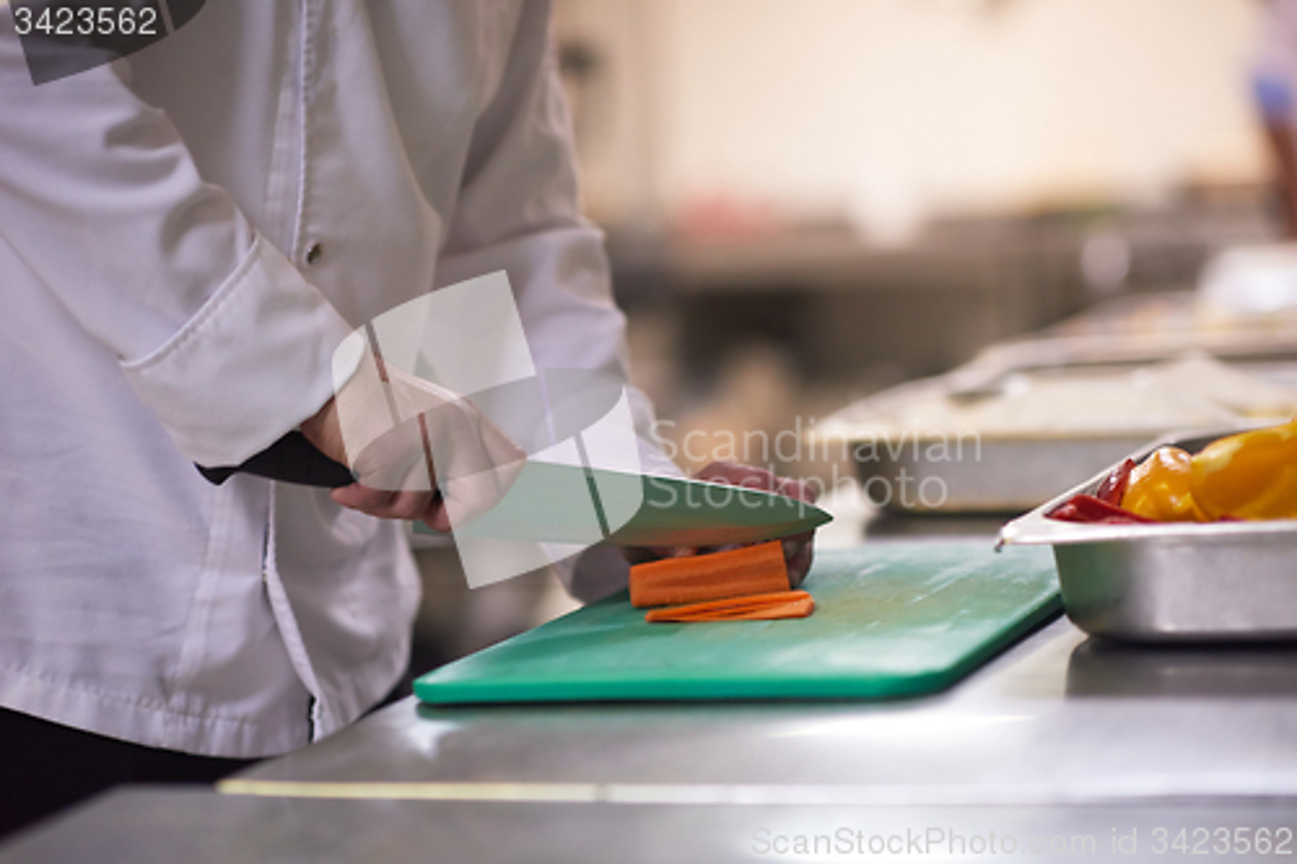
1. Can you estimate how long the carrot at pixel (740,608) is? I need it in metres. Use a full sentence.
At full length, the carrot at pixel (740,608) measures close to 0.101 metres.
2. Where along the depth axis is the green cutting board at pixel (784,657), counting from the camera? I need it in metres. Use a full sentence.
The estimated depth of the green cutting board at pixel (784,657) from the camera is 1.026 metres.
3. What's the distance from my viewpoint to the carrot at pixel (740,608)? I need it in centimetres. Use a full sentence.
The carrot at pixel (740,608) lies at roughly 114.6 centimetres from the camera.
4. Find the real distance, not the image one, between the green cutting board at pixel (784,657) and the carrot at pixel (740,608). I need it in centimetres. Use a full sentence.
A string stretched from the green cutting board at pixel (784,657) to the carrot at pixel (740,608) would measure 12.3 centimetres.
